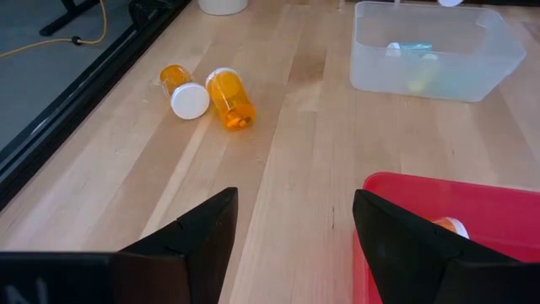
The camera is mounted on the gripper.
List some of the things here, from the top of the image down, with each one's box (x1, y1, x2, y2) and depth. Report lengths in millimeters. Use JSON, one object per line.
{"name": "clear plastic container", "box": [350, 2, 526, 102], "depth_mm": 397}
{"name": "orange pill bottle", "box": [159, 65, 209, 119], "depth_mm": 320}
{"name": "orange pill bottle", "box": [206, 68, 256, 130], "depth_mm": 318}
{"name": "red plastic bin", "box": [354, 172, 540, 304], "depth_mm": 217}

